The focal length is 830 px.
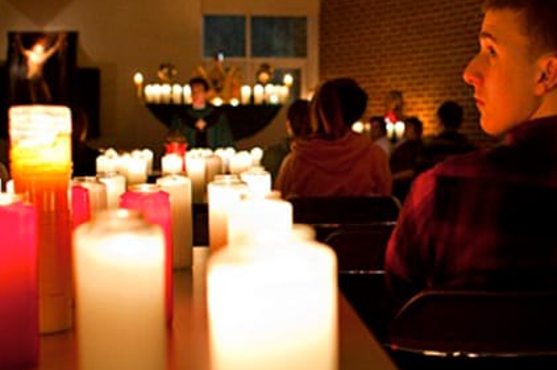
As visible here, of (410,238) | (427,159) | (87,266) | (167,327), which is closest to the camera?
(87,266)

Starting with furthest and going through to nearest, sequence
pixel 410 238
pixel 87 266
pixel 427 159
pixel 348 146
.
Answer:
pixel 427 159 → pixel 348 146 → pixel 410 238 → pixel 87 266

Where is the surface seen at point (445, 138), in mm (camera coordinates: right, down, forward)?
(1144, -316, 5636)

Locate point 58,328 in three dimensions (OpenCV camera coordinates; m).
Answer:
(-0.33, 0.22, 1.29)

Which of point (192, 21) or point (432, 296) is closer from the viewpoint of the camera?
point (432, 296)

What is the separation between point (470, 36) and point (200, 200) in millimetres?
7191

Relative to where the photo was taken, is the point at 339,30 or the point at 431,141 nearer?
the point at 431,141

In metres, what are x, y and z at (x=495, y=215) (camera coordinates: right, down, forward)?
(0.39, 0.05, 1.48)

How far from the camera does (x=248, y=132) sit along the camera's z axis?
9834mm

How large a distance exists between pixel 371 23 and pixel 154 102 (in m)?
3.39

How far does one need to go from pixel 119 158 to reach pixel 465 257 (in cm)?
215

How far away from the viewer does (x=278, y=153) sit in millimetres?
4536

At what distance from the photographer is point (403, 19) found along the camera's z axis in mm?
10926

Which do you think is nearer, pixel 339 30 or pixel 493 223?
pixel 493 223

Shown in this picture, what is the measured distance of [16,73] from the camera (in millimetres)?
11598

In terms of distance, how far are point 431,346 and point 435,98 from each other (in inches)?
369

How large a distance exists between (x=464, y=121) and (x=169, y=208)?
9.01 metres

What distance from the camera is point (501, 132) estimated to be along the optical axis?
1742mm

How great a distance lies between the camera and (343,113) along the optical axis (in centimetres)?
353

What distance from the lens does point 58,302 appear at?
128cm

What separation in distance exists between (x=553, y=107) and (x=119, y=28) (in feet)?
35.8

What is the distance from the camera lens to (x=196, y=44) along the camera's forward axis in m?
12.2

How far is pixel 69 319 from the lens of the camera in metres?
1.30
